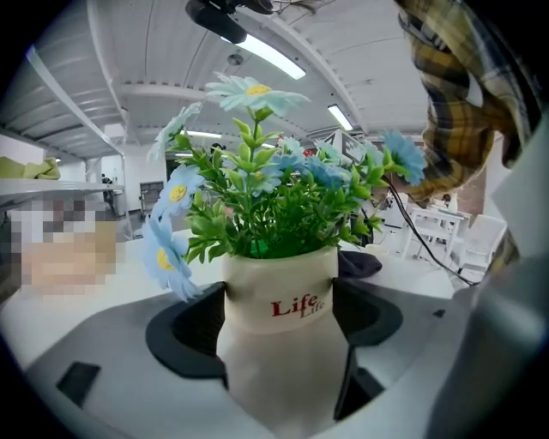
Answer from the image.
Query: How far does the camera sit from the spot at (337, 115)? A rough figure will do. Use a full sentence.
Result: From the look of it, the spot at (337, 115) is 2.2 metres from the camera.
Query: Give me the range from the camera to the spot at (320, 105). A rough figure will do. Use a full sentence.
Result: The spot at (320, 105) appears at a camera distance of 2.4 metres.
Query: Taking 1.4 metres as the threshold, is the spot at (356, 135) beyond it from the camera?
Result: Yes
Query: How far does the camera sit from the spot at (215, 122)? A rough figure will do. Use a full sentence.
Result: From the look of it, the spot at (215, 122) is 3.1 metres from the camera.
Query: Based on this photo, what's the distance between the spot at (337, 115) and the spot at (215, 122)? A rough figure will do. Use a full sentence.
Result: The Euclidean distance from the spot at (337, 115) to the spot at (215, 122) measures 3.3 metres.
Query: how far is the spot at (356, 135) from the spot at (320, 105) in real life
A rough figure will do. Use a full sentence.
Result: Between the spot at (320, 105) and the spot at (356, 135), the distance is 1.6 metres.
